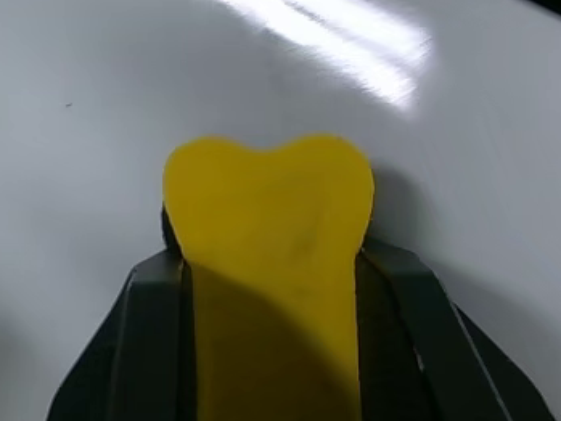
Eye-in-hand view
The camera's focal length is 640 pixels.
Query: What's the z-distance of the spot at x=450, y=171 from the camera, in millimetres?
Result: It's 100 millimetres away.
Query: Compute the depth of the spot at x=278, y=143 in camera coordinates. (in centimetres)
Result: Somewhere near 10.7 centimetres.
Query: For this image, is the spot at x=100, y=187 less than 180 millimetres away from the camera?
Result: yes
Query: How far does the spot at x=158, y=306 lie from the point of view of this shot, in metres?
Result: Looks like 0.078 metres.
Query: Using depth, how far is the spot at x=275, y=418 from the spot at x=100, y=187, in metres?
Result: ~0.054 metres
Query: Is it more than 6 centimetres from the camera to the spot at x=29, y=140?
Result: yes
